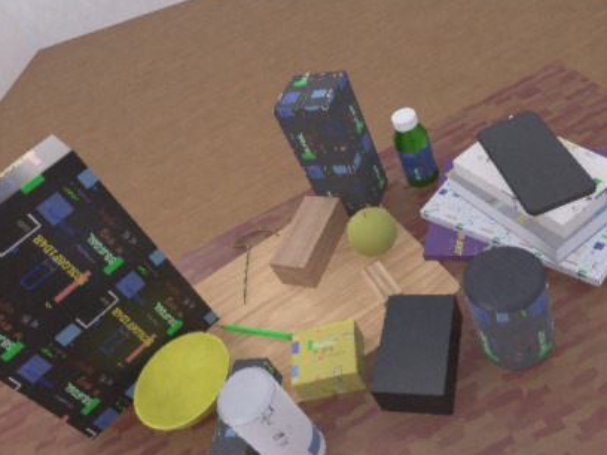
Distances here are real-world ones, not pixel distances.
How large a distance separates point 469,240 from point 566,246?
0.12 meters

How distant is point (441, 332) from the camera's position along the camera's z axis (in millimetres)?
558

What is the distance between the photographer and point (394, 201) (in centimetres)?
77.2

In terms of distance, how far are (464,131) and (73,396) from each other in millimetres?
603

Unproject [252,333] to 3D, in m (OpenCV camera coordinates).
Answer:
(-0.061, 0.129, 0.705)

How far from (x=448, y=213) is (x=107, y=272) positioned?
15.40 inches

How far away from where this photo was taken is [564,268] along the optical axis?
578 millimetres

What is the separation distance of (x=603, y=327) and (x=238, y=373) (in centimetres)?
35.3

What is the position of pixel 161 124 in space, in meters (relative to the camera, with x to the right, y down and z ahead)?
(-0.606, -0.445, 2.534)

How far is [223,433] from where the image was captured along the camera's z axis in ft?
1.90

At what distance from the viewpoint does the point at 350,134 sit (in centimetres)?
69.3

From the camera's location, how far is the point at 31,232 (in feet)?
1.85

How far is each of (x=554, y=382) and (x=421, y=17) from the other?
6.856 ft

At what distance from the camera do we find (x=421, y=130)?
720 mm

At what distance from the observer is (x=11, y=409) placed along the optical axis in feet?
2.58

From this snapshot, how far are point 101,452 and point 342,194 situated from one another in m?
0.42

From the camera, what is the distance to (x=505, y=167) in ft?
2.04

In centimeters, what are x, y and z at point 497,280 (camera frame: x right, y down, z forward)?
(17.2, 4.7, 49.7)
